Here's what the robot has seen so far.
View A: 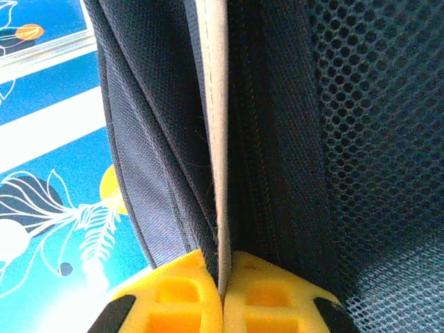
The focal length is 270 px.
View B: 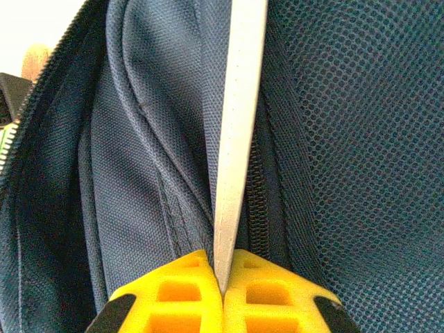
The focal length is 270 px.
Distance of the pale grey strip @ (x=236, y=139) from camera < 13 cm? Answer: yes
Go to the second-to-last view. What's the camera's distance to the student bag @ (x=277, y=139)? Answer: 8.8 cm
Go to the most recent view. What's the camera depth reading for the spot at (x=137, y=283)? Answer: 6.8 cm
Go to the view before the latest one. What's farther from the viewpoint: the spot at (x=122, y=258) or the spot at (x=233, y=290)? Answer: the spot at (x=122, y=258)
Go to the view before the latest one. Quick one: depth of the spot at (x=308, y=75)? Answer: 7.6 cm
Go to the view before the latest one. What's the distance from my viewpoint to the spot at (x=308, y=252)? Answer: 9.5 cm
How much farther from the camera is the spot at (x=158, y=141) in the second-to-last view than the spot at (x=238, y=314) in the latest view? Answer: 2.6 cm
